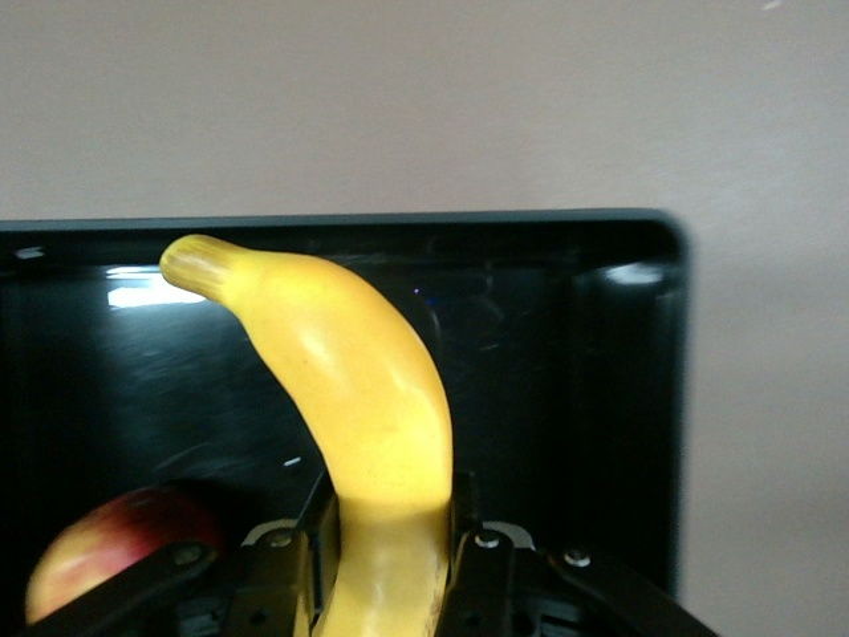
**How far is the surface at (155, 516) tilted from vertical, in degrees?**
2

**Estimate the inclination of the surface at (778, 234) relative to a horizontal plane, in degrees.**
0

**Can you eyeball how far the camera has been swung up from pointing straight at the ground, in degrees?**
5

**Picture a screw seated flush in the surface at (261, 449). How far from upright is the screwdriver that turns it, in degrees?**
1

